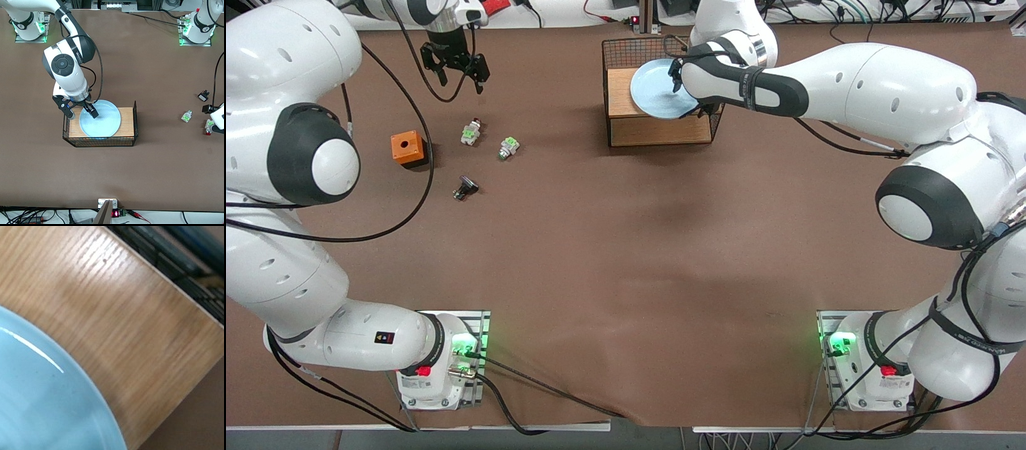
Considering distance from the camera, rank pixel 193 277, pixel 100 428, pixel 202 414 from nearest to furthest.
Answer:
pixel 193 277, pixel 100 428, pixel 202 414

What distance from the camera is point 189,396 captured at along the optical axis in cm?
31.5

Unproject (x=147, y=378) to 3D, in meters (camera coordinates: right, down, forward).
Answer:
(0.016, 0.019, 0.159)

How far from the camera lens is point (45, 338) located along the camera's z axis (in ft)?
0.484

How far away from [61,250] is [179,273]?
0.053 meters

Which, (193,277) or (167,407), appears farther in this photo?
(167,407)

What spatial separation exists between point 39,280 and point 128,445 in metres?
0.087

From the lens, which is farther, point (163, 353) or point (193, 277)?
point (163, 353)

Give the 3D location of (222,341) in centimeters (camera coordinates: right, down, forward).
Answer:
(4.9, 0.1, 15.4)

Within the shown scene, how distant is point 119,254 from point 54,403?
0.238 ft

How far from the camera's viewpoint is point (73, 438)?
15.7 centimetres

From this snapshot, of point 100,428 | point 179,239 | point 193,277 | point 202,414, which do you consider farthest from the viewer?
point 202,414

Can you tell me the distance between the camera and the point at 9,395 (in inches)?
6.26

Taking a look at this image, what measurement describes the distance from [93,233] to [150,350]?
0.188ft

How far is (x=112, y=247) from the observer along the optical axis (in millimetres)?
152

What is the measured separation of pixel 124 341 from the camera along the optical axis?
15.7 cm

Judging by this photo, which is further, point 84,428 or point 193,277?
point 84,428

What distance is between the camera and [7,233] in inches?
6.06

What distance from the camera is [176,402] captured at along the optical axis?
15.9 centimetres

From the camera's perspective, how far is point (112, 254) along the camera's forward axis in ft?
0.501

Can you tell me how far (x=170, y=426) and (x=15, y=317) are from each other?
0.218m

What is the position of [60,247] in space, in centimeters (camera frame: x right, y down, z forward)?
(-2.3, -4.0, 15.4)

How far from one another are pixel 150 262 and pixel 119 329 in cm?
3.2
